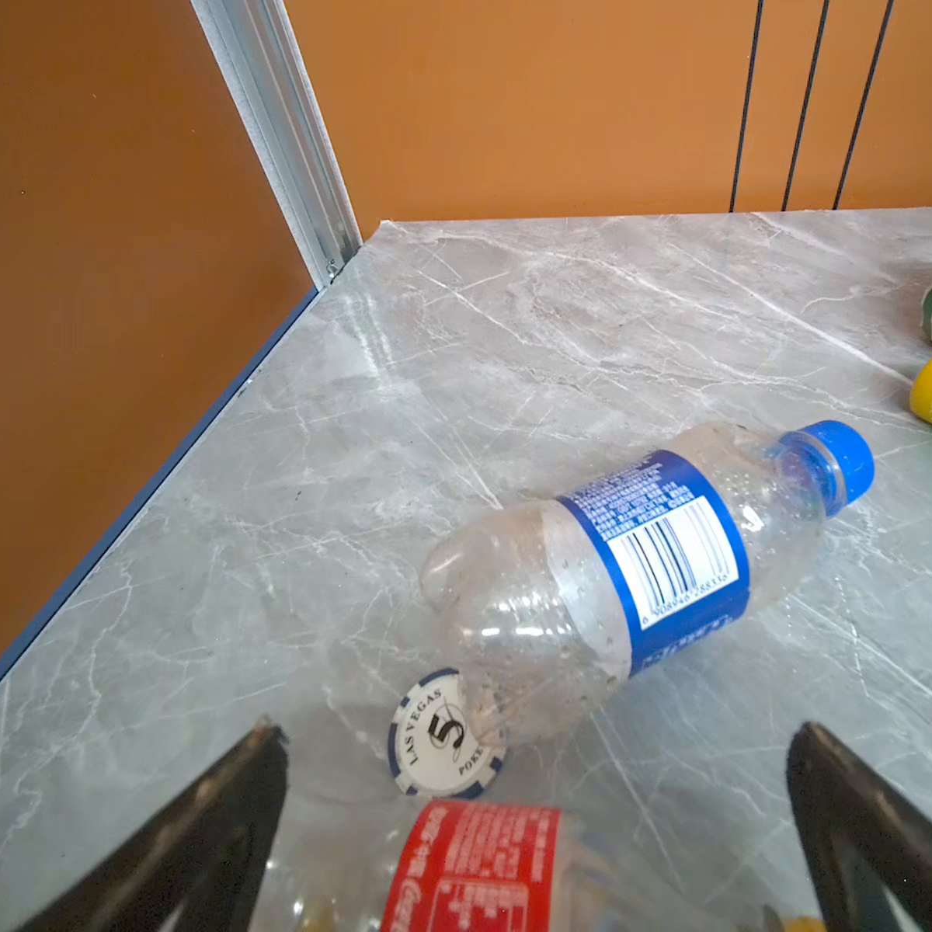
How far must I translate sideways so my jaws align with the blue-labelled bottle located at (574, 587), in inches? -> right 0.4 inches
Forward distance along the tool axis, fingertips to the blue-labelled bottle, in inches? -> around 2.0 inches
